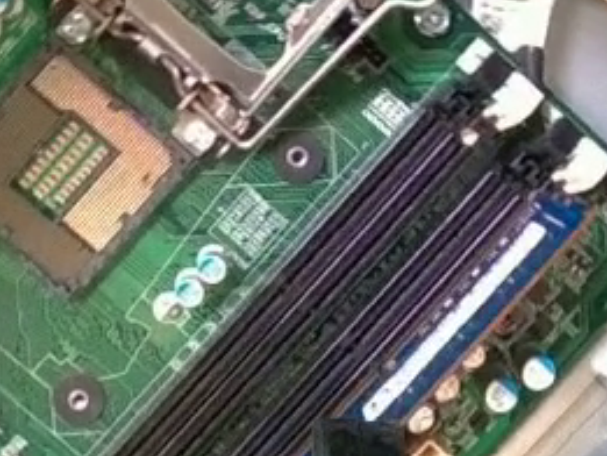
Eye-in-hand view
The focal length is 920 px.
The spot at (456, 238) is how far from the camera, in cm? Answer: roughly 20.8 centimetres
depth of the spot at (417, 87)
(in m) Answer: roughly 0.207 metres
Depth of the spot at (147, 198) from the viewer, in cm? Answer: roughly 20.5 centimetres
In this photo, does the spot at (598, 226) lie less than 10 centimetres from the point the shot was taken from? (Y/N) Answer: N
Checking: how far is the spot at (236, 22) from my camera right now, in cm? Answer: roughly 20.3 centimetres
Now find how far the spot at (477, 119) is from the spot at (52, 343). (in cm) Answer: roughly 10.8 centimetres
